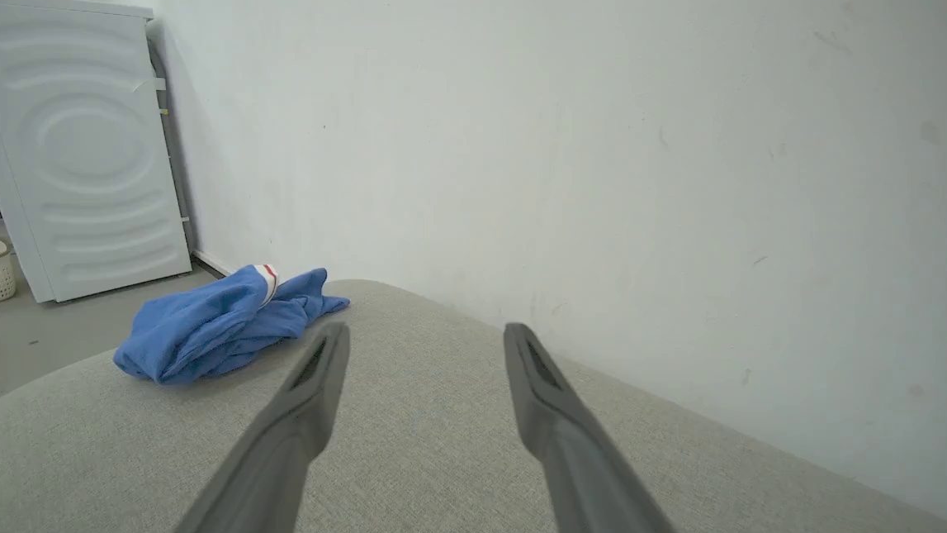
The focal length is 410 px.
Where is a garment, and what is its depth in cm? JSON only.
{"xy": [220, 326], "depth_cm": 34.2}
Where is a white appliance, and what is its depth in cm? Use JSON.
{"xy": [67, 145], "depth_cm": 118.2}
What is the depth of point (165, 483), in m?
0.263
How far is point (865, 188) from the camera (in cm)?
32.4
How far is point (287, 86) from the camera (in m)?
0.865
